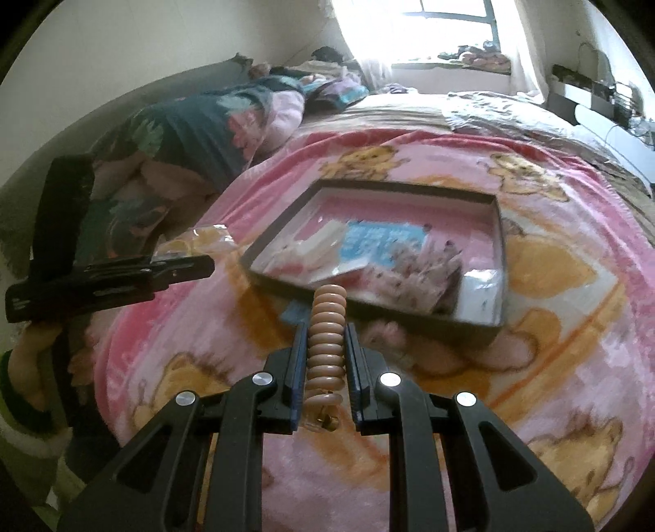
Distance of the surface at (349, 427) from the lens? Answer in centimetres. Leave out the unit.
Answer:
17
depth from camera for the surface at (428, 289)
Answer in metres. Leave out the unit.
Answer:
0.21
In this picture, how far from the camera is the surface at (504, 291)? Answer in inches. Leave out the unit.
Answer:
8
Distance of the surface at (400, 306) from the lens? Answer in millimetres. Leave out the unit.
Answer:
224
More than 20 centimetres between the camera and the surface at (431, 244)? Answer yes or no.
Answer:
Yes.
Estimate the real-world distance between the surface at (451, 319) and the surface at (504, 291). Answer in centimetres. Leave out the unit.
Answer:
7
